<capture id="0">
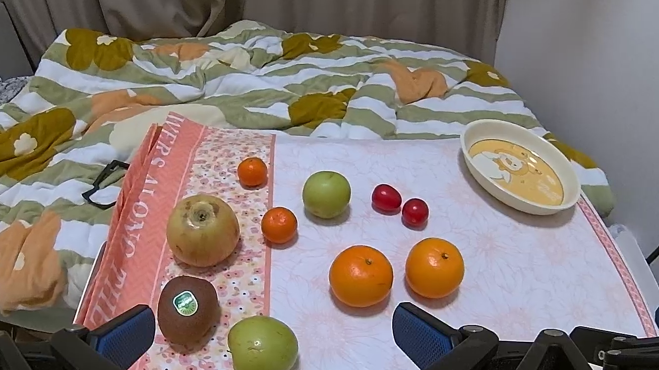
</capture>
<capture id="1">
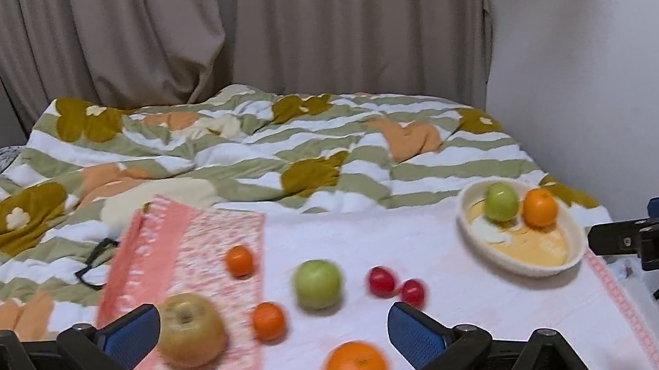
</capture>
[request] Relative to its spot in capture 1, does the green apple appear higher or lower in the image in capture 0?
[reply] higher
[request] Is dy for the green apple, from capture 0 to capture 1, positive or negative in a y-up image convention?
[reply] negative
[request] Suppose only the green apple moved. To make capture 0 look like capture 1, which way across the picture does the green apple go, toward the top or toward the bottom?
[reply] toward the bottom
